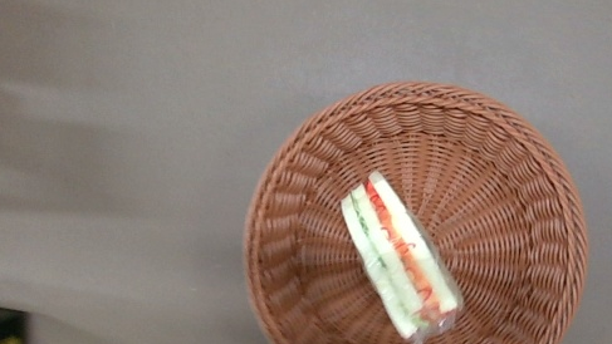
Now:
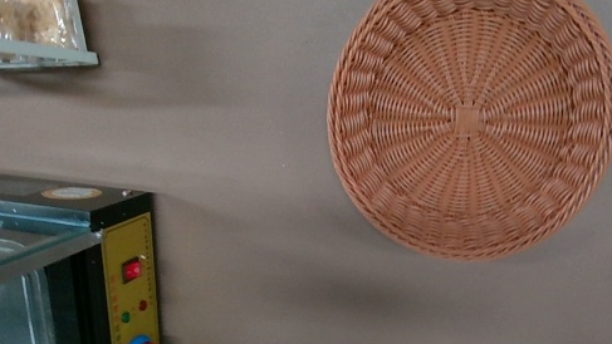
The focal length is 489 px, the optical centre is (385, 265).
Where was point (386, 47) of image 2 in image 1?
[320, 166]
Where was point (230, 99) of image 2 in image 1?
[132, 209]
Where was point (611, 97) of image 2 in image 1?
[575, 243]
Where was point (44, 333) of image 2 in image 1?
out of view
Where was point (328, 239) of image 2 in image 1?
out of view
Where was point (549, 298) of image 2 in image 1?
out of view
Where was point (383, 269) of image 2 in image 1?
out of view
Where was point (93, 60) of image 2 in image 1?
out of view
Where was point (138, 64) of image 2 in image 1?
[21, 161]
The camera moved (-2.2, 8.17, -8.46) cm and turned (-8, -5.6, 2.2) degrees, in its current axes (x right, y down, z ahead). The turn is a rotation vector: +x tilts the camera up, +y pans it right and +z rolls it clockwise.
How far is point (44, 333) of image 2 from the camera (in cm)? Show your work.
Same point in image 1: out of view, so can't triangulate
Depth by eye ≈ 57.0 cm
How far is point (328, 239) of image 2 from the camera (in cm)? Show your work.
Same point in image 1: out of view, so can't triangulate
Depth by eye ≈ 61.3 cm
